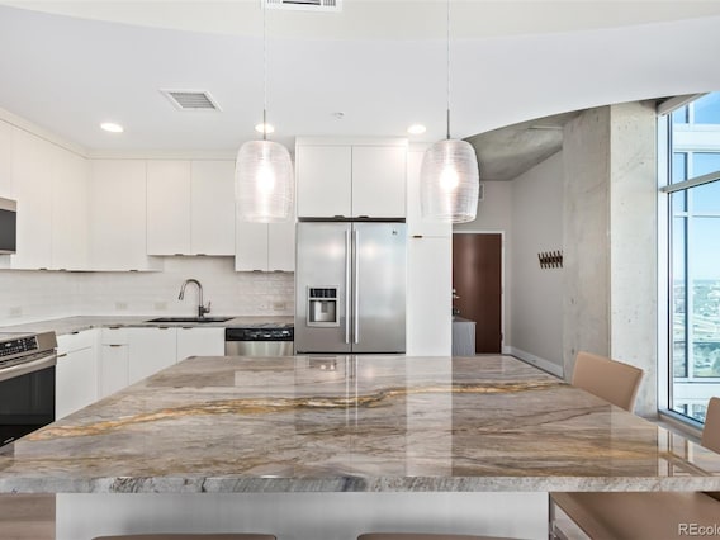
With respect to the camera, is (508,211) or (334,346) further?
(508,211)

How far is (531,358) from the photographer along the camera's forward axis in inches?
266

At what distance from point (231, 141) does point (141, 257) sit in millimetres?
1403

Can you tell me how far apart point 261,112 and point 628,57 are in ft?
7.36

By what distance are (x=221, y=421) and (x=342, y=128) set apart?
278cm

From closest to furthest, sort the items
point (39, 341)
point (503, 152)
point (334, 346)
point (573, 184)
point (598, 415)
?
point (598, 415), point (39, 341), point (334, 346), point (573, 184), point (503, 152)

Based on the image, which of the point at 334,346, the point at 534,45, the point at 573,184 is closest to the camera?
the point at 534,45

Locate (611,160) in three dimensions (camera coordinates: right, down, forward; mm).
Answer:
(2268, -989, 3987)

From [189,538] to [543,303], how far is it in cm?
605

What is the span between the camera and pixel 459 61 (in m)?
2.38

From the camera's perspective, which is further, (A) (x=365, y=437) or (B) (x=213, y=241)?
(B) (x=213, y=241)

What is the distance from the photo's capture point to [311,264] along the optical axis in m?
3.61

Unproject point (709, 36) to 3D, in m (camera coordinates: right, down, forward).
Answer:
(1.73, -1.16, 2.19)

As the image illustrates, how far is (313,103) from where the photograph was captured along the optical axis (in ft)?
9.70

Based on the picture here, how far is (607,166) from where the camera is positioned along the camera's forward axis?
13.2 ft

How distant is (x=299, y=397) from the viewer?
1403mm

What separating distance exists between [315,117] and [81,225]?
95.7 inches

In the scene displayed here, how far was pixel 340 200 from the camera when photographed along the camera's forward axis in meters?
3.69

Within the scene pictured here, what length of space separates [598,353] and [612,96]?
2383 mm

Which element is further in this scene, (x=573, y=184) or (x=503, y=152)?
(x=503, y=152)

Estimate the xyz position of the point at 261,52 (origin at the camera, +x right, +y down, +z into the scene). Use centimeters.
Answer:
(-51, -113, 228)

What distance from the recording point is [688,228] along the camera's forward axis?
3828mm

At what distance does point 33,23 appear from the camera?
6.61 feet
